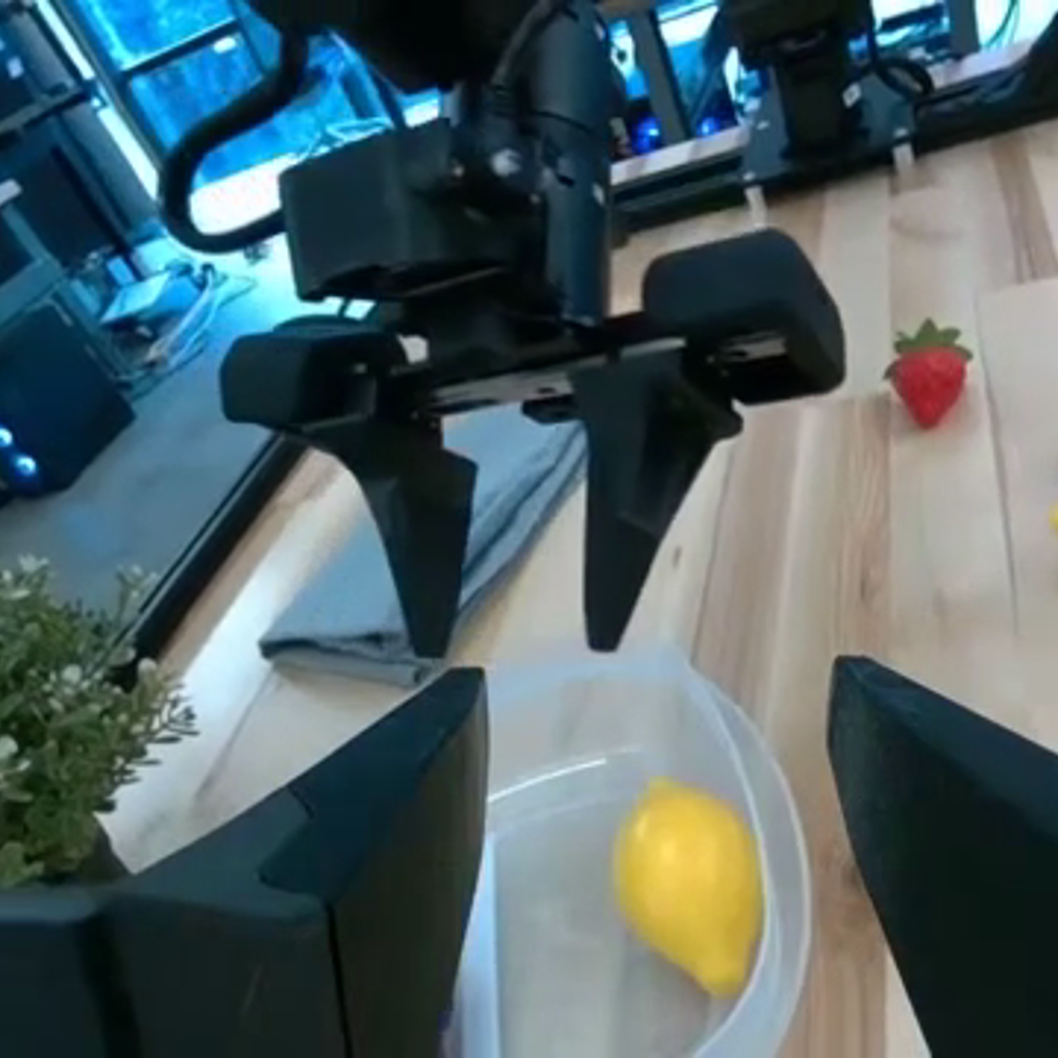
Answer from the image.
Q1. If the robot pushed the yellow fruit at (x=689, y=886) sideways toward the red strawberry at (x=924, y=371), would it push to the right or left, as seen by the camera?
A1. right

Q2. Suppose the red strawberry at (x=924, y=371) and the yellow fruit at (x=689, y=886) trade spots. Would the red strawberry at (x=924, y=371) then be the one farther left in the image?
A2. yes

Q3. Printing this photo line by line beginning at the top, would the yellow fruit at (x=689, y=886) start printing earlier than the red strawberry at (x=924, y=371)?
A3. no

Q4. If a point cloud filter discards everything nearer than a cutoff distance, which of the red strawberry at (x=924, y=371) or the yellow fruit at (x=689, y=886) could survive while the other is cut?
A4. the red strawberry

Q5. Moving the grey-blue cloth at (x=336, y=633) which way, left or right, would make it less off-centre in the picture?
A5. right

